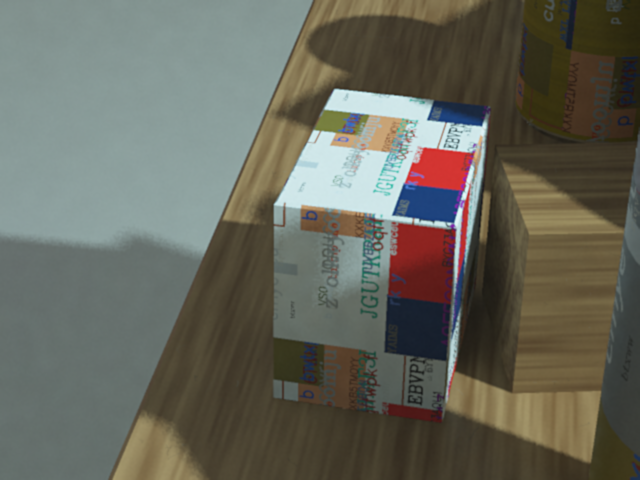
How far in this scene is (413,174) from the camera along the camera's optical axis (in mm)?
416

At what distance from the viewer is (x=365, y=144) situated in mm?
432

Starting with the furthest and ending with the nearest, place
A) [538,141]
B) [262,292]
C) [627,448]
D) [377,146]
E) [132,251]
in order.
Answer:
[132,251], [538,141], [262,292], [377,146], [627,448]

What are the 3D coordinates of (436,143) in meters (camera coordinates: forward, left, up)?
(0.433, -0.035, 0.029)

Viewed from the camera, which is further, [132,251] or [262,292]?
[132,251]

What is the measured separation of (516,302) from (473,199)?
0.033 m

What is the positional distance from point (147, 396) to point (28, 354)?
4.788ft

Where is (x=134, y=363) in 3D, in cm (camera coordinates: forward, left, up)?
(184.4, 23.4, -15.6)

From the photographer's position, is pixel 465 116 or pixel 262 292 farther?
pixel 262 292

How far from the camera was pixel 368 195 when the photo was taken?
405mm

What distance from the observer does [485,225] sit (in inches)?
20.72

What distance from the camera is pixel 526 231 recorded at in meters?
0.415

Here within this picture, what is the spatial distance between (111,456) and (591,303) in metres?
1.321

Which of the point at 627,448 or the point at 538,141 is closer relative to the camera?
the point at 627,448

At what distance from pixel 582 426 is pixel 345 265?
87mm

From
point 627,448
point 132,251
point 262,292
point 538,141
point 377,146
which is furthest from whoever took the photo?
point 132,251

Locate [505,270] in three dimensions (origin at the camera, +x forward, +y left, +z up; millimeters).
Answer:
(446, -57, -9)

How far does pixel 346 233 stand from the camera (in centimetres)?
40.0

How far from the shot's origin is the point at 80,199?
220.4cm

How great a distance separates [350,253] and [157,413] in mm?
77

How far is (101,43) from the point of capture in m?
2.712

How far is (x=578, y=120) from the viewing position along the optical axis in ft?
1.876

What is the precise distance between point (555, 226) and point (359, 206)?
5.9cm
